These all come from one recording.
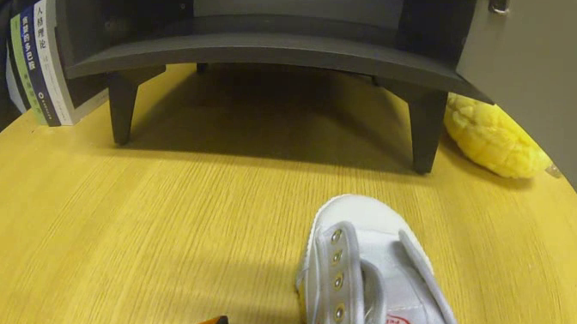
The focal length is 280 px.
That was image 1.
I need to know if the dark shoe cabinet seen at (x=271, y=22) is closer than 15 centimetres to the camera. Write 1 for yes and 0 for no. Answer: 0
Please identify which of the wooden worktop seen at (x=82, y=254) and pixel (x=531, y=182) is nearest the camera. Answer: The nearer one is the wooden worktop seen at (x=82, y=254).
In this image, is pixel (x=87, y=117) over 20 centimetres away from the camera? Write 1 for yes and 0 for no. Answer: 1
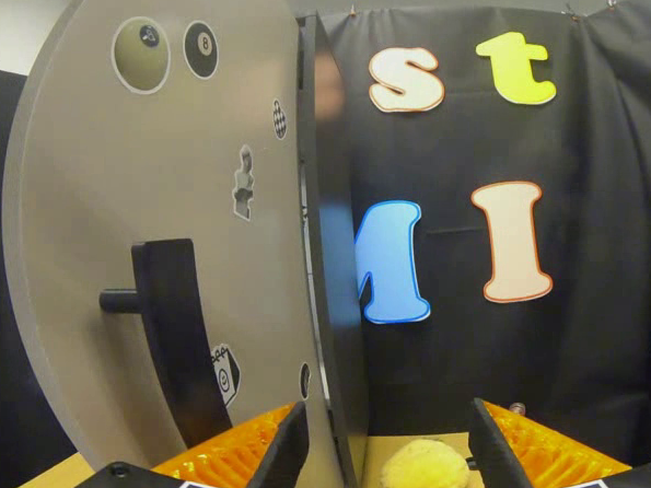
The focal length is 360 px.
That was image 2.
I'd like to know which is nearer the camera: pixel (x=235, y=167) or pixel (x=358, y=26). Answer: Pixel (x=235, y=167) is nearer the lens.
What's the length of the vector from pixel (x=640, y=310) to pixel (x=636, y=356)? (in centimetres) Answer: It comes to 13.0 centimetres.
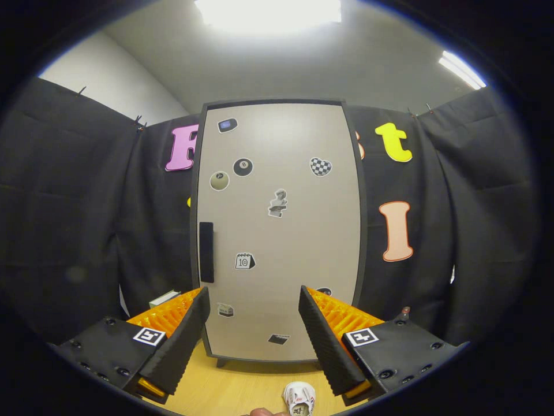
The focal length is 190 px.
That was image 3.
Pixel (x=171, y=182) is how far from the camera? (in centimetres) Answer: 85.9 centimetres, roughly.
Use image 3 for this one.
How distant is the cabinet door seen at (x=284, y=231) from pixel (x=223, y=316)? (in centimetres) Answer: I get 28.3 centimetres.
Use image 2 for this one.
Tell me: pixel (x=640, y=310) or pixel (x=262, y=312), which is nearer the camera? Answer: Pixel (x=262, y=312) is closer.
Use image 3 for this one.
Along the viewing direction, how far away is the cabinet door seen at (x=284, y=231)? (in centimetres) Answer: Roughly 38.7 centimetres from the viewpoint.
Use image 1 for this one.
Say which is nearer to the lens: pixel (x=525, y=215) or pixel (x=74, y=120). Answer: Pixel (x=525, y=215) is closer.
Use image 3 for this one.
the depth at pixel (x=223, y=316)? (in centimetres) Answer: 37.1 centimetres from the camera.
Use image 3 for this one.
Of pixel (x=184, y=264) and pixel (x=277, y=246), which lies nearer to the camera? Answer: Pixel (x=277, y=246) sits closer.
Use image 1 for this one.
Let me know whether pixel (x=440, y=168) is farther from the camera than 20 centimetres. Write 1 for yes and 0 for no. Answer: 1
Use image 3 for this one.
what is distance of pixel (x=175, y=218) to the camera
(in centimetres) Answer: 82.1 centimetres or so.
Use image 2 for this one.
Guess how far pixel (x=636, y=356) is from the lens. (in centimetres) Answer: Somewhere near 55.5 centimetres.
